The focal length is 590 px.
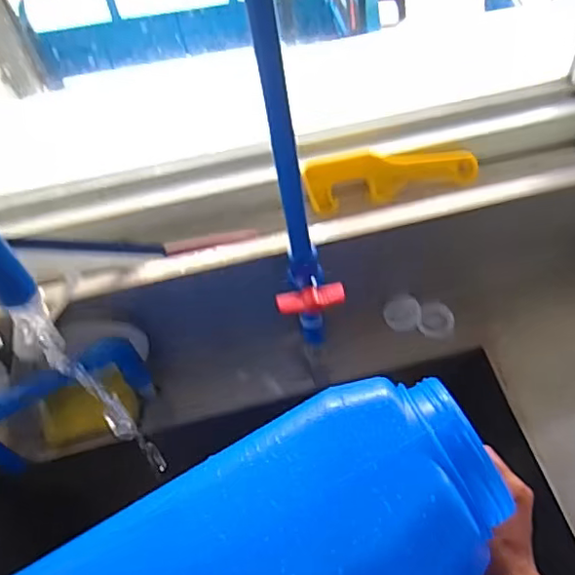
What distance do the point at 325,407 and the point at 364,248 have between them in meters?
0.342

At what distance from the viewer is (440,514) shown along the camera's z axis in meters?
0.345

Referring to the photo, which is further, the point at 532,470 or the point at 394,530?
the point at 532,470

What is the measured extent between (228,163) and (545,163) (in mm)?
387

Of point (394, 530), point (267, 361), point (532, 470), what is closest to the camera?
point (394, 530)

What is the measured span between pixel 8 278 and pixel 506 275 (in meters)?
0.674

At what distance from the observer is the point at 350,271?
0.721 metres

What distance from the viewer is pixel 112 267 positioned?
631mm

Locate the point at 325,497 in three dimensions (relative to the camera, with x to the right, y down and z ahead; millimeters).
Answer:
(27, 139, 371)

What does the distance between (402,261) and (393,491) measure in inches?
15.95

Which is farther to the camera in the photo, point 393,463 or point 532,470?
point 532,470

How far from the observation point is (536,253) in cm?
77.9

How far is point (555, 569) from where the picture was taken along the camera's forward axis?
0.554 m

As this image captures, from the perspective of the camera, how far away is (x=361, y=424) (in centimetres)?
39.3

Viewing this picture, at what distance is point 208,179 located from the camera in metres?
0.696

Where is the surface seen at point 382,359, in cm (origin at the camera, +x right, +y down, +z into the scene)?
(12.3, 9.3, 71.5)

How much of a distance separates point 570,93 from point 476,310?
0.301 metres

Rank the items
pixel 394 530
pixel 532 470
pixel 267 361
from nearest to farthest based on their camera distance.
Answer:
pixel 394 530, pixel 532 470, pixel 267 361

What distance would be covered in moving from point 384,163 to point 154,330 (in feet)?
1.071

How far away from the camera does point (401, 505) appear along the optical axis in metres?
0.349

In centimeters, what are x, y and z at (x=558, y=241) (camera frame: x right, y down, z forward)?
(37.0, -5.9, 76.5)

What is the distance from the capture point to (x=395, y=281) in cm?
72.2

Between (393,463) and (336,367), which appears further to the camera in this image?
(336,367)
